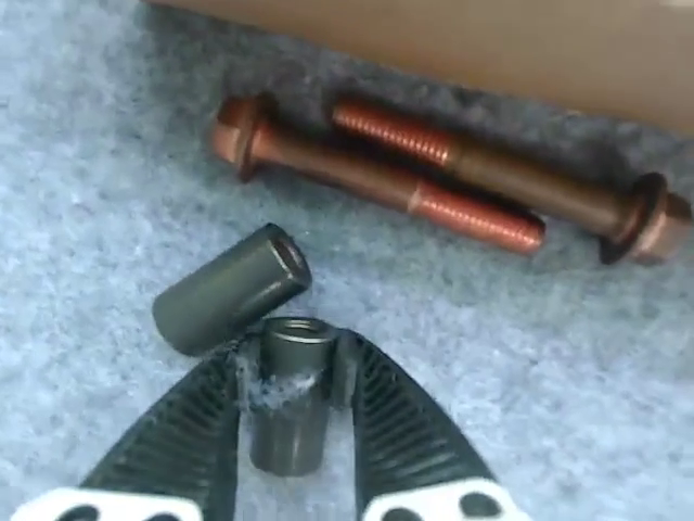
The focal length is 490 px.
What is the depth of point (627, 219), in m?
0.095
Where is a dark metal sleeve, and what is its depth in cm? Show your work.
Pixel: (258, 274)
Edge pixels: (164, 337), (299, 249)
Size in pixels = √((299 - 164)² + (337 - 249)²) = 161 px
True size ≈ 3.6 cm
Distance from the camera = focal length · true size / size in pixels = 490 · 3.6 / 161 = 11.0 cm
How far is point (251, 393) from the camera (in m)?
0.110
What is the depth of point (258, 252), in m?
0.107
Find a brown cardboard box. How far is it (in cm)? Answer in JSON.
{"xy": [601, 56], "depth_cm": 6.2}
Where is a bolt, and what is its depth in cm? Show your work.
Pixel: (246, 138)
Edge pixels: (217, 120), (482, 240)
Size in pixels = √((482 - 217)² + (240 - 120)²) = 291 px
True size ≈ 6.1 cm
Distance from the camera = focal length · true size / size in pixels = 490 · 6.1 / 291 = 10.3 cm
